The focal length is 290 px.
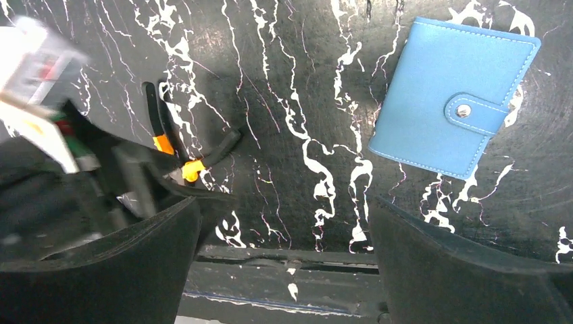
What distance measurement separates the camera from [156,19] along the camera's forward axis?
0.283 m

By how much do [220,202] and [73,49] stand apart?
0.862 feet

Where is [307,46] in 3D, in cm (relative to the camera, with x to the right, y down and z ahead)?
(1.7, -10.0, 24.5)

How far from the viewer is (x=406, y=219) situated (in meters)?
0.108

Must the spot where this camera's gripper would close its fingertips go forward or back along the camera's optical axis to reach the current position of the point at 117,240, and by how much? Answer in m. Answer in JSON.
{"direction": "back", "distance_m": 0.061}

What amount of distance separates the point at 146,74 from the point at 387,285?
0.311 metres

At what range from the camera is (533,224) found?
0.241 metres

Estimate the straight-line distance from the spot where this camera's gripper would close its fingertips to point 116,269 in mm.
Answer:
85

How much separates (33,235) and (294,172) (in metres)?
0.208

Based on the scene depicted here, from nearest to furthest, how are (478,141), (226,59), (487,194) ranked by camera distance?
(478,141) < (487,194) < (226,59)

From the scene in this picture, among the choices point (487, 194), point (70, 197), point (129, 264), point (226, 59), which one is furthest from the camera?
point (226, 59)

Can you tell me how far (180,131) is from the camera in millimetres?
331

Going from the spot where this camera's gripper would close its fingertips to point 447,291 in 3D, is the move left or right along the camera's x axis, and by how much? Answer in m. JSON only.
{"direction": "right", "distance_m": 0.044}

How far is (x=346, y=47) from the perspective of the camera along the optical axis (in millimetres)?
235

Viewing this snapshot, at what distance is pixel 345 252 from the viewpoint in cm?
32.1

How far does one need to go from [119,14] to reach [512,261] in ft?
1.194

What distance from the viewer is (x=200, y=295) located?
0.452 m

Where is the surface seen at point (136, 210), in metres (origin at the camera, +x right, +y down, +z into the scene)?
(-0.100, 0.030, 0.194)

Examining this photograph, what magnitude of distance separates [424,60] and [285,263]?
272mm

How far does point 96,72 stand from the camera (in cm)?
33.7

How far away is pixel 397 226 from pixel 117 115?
359mm

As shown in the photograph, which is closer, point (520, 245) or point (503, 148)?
point (503, 148)

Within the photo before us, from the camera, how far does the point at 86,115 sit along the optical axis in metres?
0.373

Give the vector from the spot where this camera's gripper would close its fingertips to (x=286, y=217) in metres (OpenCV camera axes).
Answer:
(0.001, 0.040, 0.180)

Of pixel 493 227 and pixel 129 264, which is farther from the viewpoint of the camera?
pixel 493 227

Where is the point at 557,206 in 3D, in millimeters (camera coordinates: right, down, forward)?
(215, 33, 230)

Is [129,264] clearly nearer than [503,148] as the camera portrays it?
Yes
